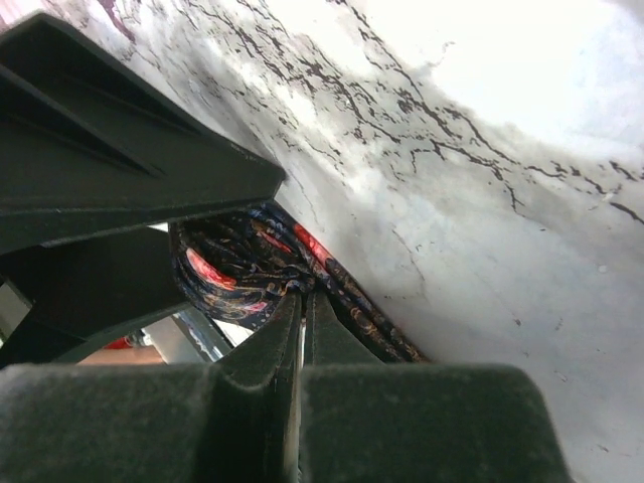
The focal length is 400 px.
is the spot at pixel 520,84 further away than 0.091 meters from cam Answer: no
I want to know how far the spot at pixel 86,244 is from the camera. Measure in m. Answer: 0.173
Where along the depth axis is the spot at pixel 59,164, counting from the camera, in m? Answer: 0.103
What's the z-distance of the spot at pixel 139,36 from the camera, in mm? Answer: 155
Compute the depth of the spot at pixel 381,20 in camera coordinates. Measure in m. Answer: 0.077
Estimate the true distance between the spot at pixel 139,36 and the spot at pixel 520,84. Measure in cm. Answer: 15.0
